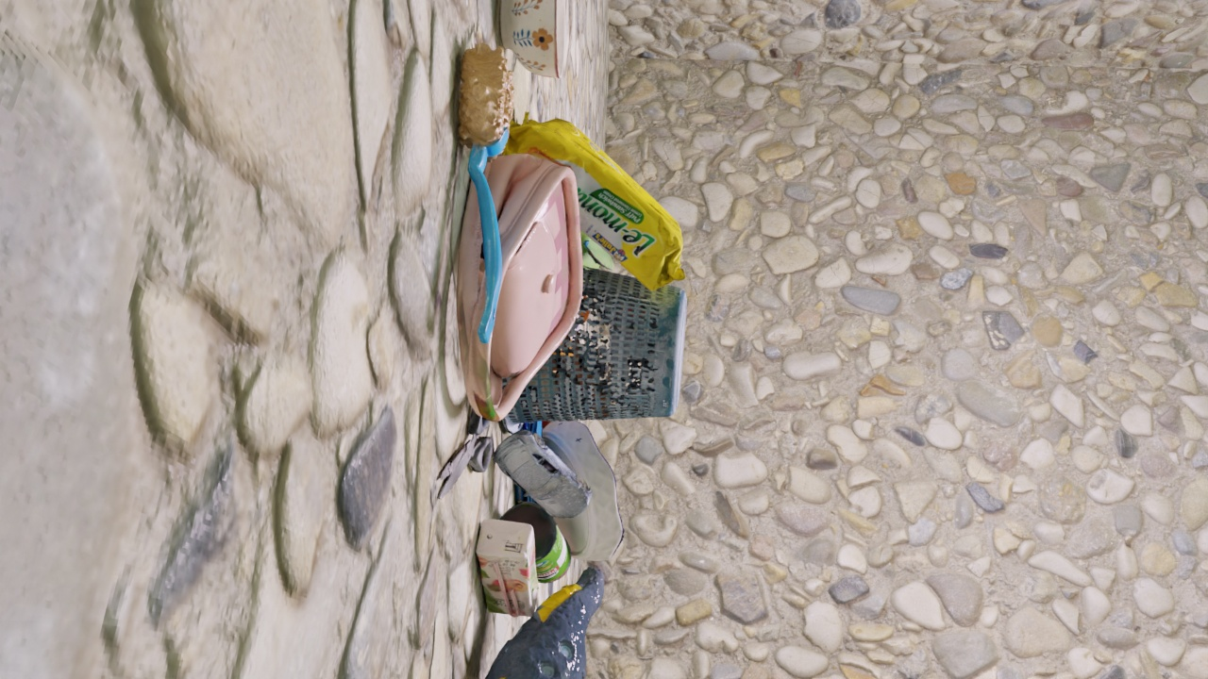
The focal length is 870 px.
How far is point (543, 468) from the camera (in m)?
0.921
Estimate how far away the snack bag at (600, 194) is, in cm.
96.5
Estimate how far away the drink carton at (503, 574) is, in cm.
89.0
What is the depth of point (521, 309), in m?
0.729
